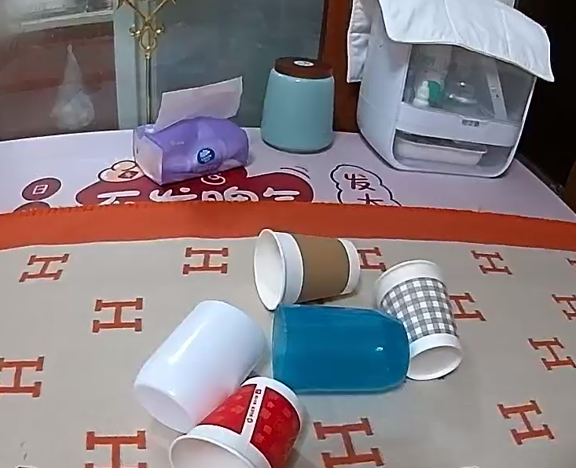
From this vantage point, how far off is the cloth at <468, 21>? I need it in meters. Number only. 0.618
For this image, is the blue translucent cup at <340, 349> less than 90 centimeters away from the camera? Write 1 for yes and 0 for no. 1
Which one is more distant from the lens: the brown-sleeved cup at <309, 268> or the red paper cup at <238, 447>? brown-sleeved cup
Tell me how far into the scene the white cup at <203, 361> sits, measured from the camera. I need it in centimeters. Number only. 32.3
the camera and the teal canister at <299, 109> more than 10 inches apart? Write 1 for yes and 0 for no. 1
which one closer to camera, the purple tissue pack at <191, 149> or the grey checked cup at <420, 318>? grey checked cup
